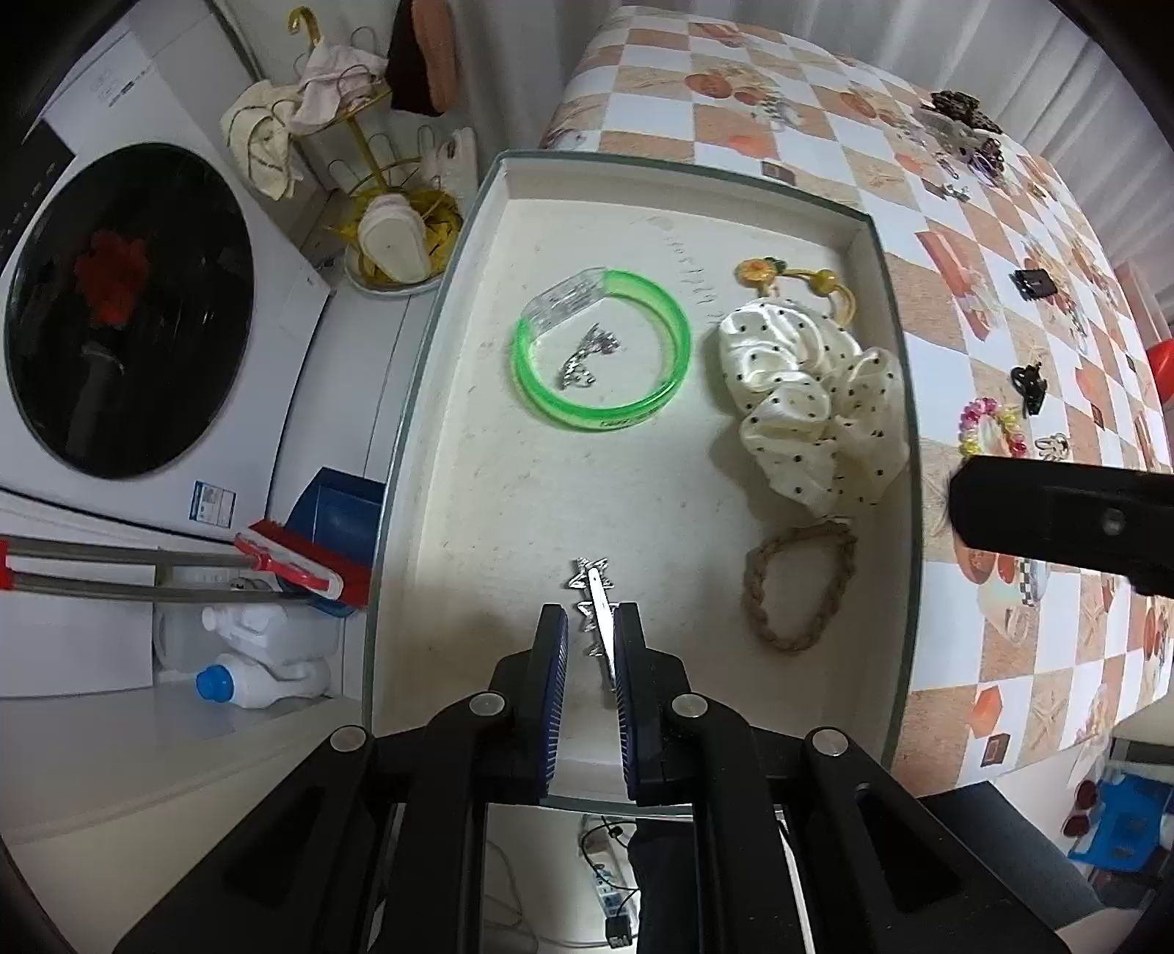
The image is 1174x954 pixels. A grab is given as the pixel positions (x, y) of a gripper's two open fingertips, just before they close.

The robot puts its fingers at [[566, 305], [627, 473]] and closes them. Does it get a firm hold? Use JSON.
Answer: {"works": false, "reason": "finger_hits_object"}

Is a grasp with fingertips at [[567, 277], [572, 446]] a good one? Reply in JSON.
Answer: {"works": true}

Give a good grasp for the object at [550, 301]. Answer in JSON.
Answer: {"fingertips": [[506, 341], [696, 387]]}

